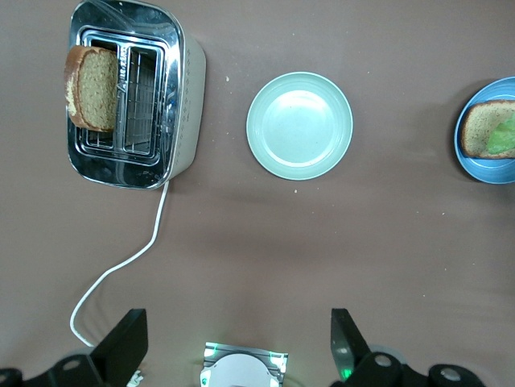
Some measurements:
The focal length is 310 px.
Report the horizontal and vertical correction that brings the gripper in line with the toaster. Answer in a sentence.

Getting the TCP in line with the toaster takes 143 mm to the left and 110 mm up.

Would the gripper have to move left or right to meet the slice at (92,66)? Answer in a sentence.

Relative to the gripper, the slice at (92,66) is on the left.

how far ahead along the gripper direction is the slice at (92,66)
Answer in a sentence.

Counting only the direction the gripper points, the slice at (92,66) is ahead of the jaw tips by 240 mm.

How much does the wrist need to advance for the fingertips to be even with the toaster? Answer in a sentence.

The toaster lies ahead of the gripper tips, along the gripper axis, by 281 mm.

